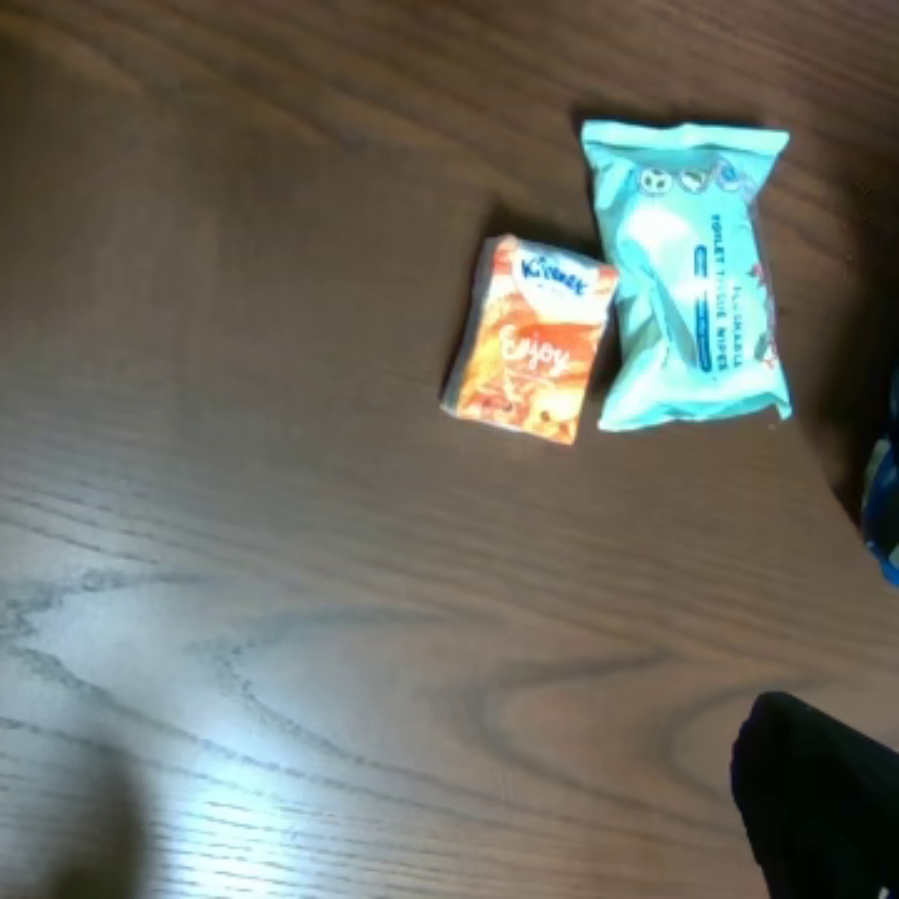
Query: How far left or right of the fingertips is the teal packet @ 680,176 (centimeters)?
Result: 12.8 right
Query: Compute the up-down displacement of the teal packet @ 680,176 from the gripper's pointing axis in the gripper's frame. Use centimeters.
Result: 3.1 up
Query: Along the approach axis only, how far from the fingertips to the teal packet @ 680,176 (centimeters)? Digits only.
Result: 25.5
